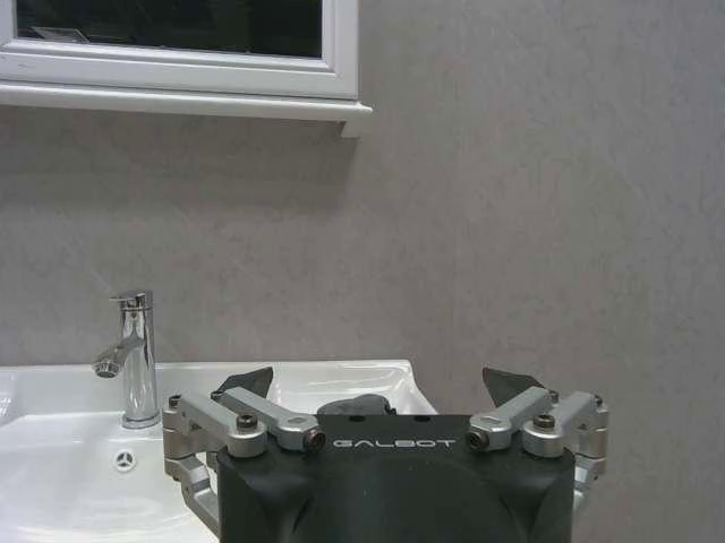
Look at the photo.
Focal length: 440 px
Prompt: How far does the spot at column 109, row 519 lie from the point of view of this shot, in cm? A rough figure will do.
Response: 55 centimetres

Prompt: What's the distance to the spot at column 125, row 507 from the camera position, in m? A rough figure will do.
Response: 0.55 metres

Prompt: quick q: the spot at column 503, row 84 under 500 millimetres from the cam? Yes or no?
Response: No

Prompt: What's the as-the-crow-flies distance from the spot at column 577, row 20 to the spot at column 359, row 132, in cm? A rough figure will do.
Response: 44 centimetres

